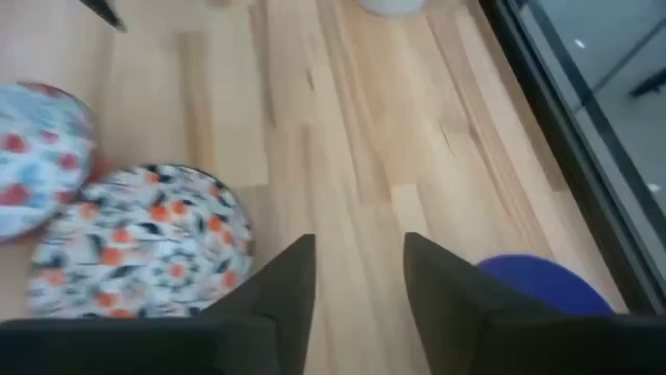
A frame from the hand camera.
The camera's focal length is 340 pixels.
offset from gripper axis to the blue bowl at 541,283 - 0.131 m right and 0.082 m down
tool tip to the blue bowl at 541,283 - 0.181 m
